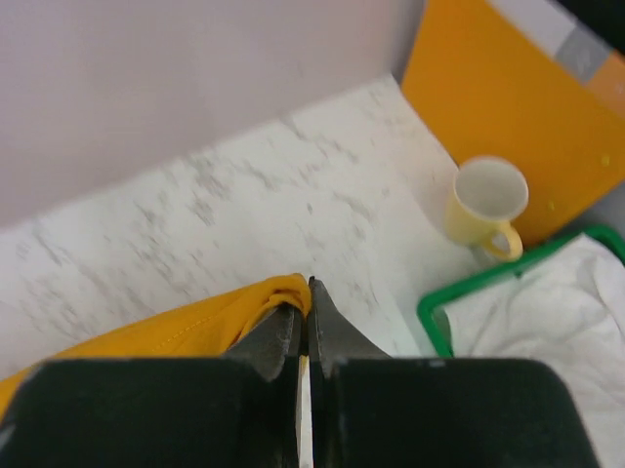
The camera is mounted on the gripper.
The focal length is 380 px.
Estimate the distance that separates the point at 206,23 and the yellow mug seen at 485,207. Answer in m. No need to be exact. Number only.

0.40

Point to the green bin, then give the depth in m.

439,317, 0.43 m

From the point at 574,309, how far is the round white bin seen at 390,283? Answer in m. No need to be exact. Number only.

Not visible

